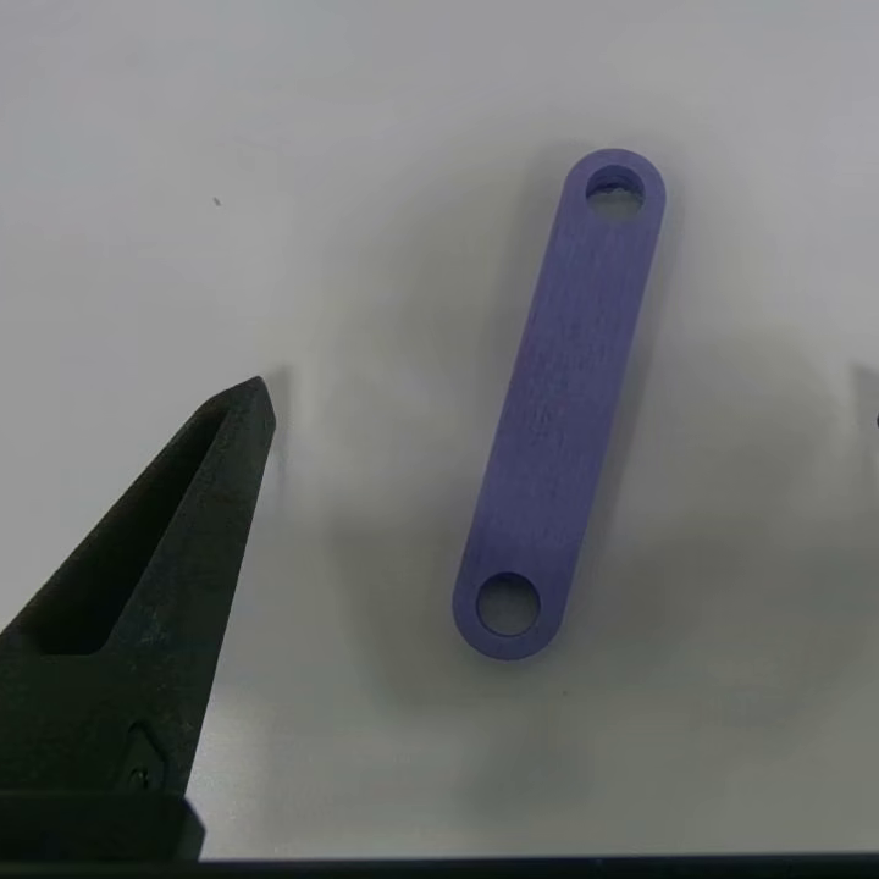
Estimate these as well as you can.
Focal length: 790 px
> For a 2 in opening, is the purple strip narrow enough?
Yes
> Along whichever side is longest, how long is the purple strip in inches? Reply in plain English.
Estimated 3.5 in.
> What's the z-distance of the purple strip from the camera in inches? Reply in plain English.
5.1 in, roughly.
